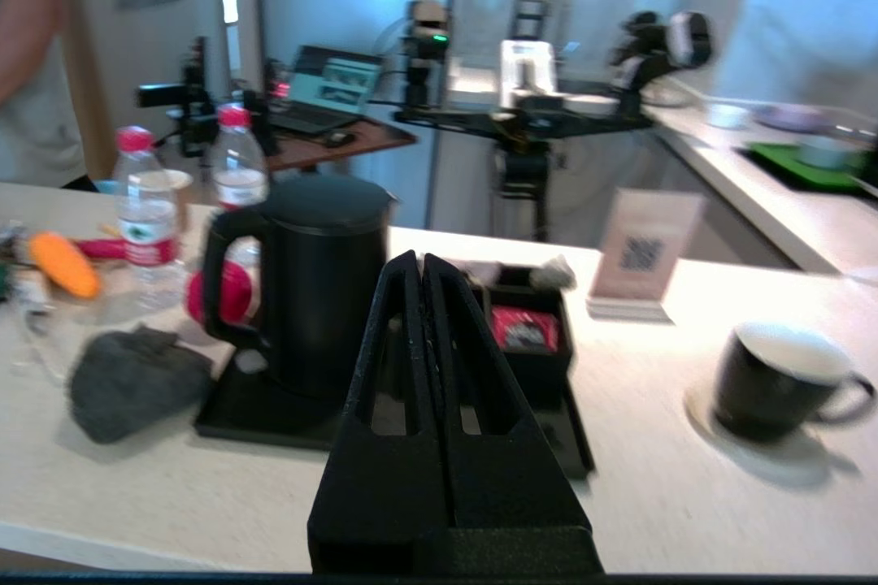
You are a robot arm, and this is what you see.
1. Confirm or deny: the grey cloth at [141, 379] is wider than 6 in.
no
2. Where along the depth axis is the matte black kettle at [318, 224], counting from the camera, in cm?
roughly 43.2 cm
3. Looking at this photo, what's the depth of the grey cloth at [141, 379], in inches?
roughly 18.3 in
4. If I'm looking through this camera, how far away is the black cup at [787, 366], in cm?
roughly 45.3 cm
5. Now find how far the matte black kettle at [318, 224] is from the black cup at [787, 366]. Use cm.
roughly 42.4 cm
